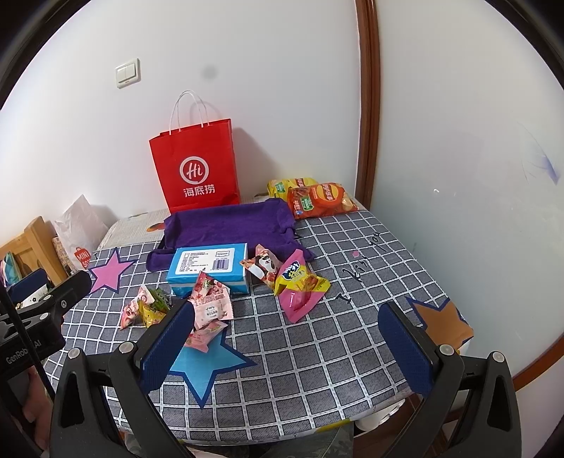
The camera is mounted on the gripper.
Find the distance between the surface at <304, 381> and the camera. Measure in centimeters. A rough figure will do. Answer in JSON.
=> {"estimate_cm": 26}
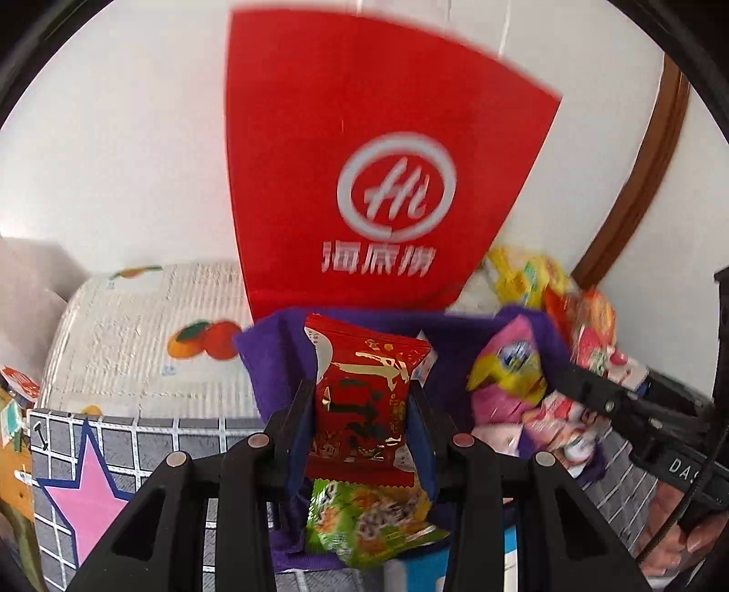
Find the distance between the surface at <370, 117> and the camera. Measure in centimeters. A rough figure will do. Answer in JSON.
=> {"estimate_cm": 13}
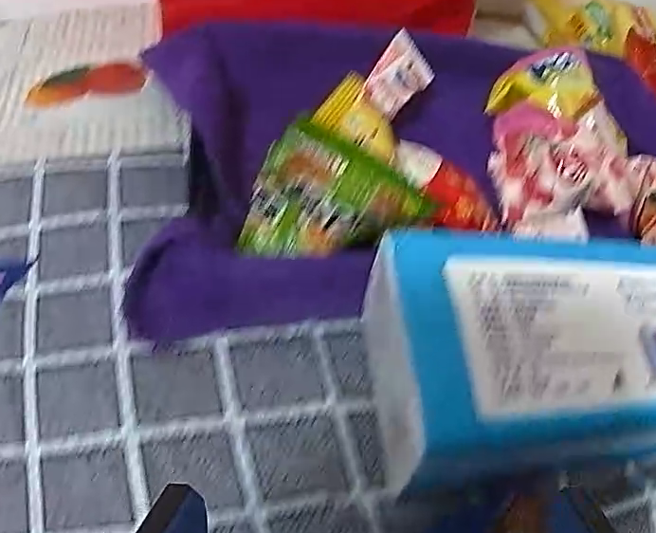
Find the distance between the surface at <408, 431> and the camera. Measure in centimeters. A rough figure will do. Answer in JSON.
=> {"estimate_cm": 19}
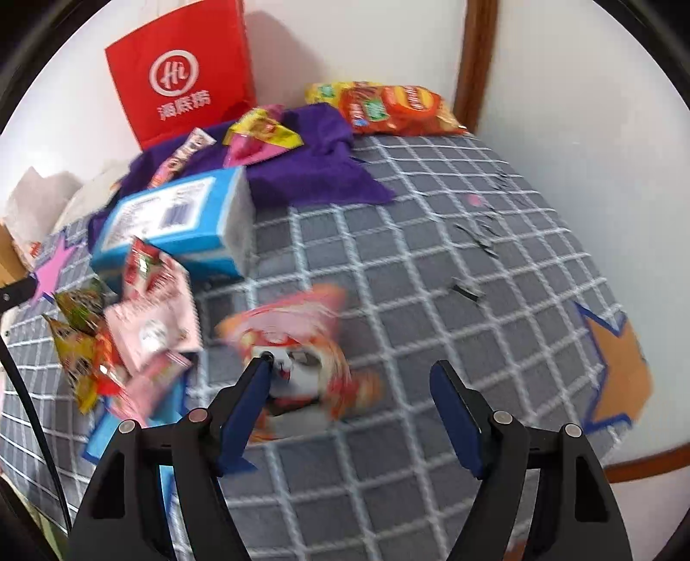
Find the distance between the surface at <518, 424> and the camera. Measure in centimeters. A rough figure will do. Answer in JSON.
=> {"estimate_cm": 6}
